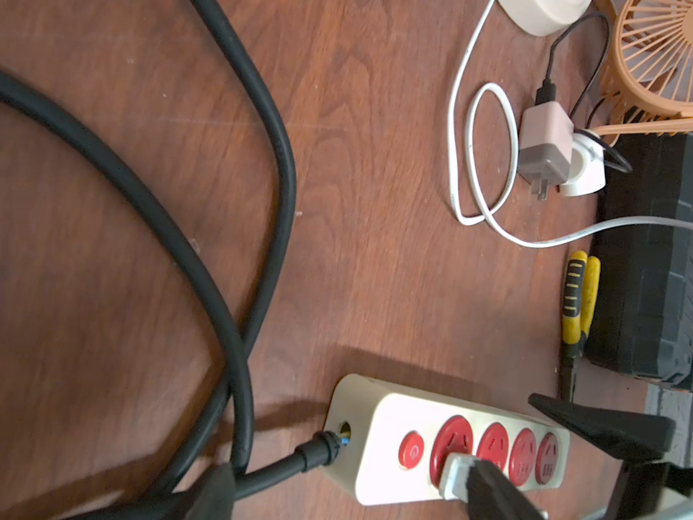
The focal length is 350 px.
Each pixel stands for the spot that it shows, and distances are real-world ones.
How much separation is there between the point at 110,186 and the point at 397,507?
0.20m

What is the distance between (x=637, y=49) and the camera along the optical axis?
0.29 m

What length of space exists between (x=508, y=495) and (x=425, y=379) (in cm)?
12.7

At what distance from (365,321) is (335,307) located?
0.02 m

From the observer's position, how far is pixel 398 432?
0.470ft

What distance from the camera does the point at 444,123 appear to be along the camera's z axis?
0.646 ft

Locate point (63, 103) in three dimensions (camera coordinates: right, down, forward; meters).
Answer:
(-0.075, -0.039, 0.096)

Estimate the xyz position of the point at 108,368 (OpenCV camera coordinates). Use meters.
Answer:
(-0.072, 0.031, 0.105)

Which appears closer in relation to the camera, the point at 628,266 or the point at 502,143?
the point at 502,143

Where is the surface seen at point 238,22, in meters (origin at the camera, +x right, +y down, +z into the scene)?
(-0.037, -0.076, 0.123)

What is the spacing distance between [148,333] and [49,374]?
0.083 ft

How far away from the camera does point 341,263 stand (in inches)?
6.16

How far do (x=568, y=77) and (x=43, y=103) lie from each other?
350 millimetres

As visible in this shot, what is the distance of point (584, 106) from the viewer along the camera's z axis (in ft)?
1.05

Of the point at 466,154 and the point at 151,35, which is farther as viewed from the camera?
the point at 466,154

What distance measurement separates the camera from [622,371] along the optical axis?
12.55 inches

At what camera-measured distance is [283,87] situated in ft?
0.44

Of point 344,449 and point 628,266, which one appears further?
point 628,266

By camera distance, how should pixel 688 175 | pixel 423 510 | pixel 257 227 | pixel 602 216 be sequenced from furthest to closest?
1. pixel 602 216
2. pixel 688 175
3. pixel 423 510
4. pixel 257 227

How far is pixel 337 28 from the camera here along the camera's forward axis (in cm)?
14.9

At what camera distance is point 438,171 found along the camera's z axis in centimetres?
19.5

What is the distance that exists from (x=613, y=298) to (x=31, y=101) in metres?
0.42

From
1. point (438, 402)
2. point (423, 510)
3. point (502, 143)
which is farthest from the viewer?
point (502, 143)
